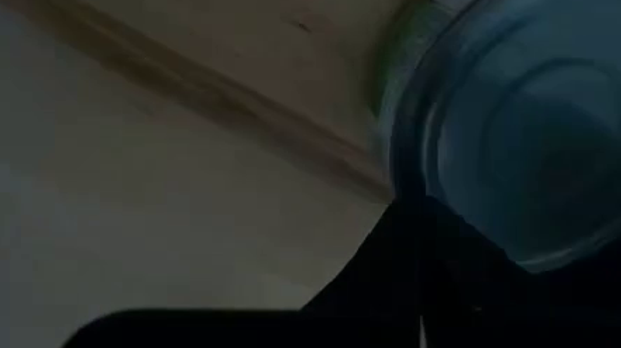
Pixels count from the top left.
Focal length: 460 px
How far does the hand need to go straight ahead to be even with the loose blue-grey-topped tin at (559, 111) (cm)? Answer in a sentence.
The axial distance from the jaws to the loose blue-grey-topped tin at (559, 111) is 0.7 centimeters.
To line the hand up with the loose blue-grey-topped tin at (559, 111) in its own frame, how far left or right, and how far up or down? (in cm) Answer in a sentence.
It's 3.3 centimeters to the right and 2.3 centimeters up in the gripper's frame.
